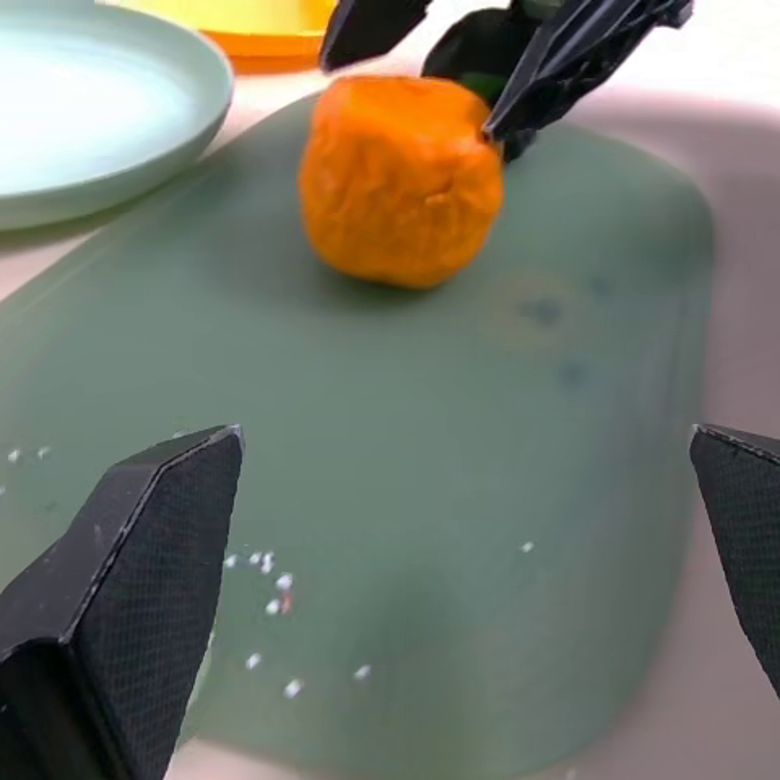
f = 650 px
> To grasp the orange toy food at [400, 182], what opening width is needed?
Close to 63 mm.
